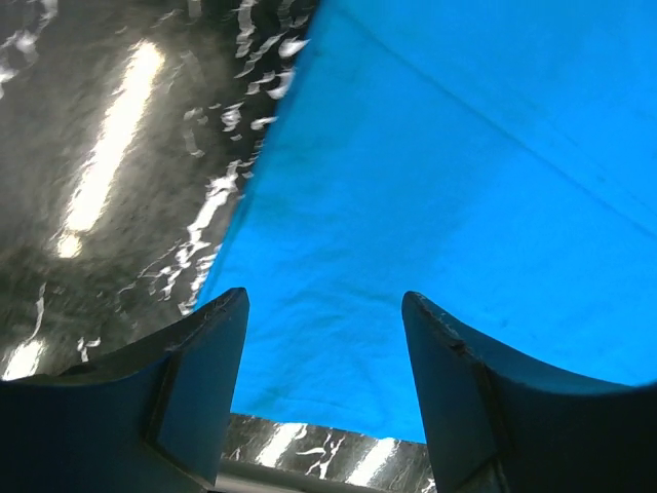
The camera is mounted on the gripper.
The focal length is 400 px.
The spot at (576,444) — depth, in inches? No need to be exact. The spot at (576,444) sits 2 in from the camera.
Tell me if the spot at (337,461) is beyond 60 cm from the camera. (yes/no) no
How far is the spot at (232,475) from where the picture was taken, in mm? From the lens, the spot at (232,475) is about 303 mm away.
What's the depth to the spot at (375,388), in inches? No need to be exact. The distance between the lens and the spot at (375,388) is 12 in.
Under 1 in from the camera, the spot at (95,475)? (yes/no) no
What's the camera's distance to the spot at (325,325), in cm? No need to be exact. The camera is separated from the spot at (325,325) by 26 cm.
